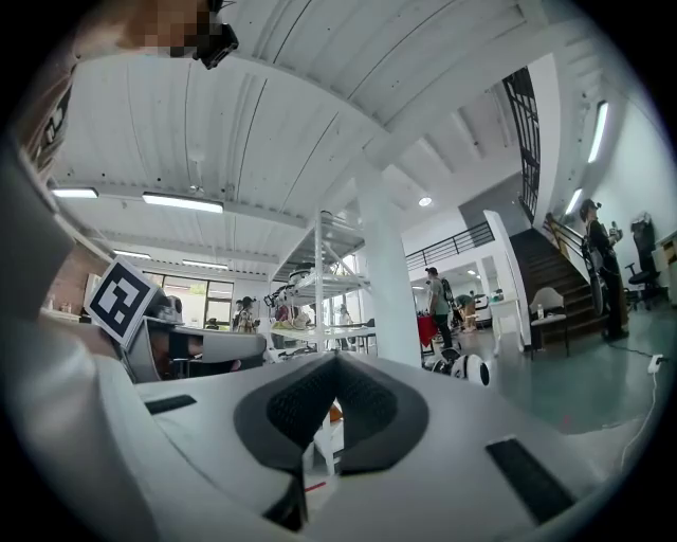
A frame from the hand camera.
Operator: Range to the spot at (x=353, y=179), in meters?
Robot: 1.593 m
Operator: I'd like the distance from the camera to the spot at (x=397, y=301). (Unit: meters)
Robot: 1.026 m
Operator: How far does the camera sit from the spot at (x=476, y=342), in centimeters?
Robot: 226.0 cm
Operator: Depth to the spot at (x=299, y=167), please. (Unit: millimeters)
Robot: 1613 mm
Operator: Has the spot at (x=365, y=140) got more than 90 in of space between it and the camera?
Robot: no
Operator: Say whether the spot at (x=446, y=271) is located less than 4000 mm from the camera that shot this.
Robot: no
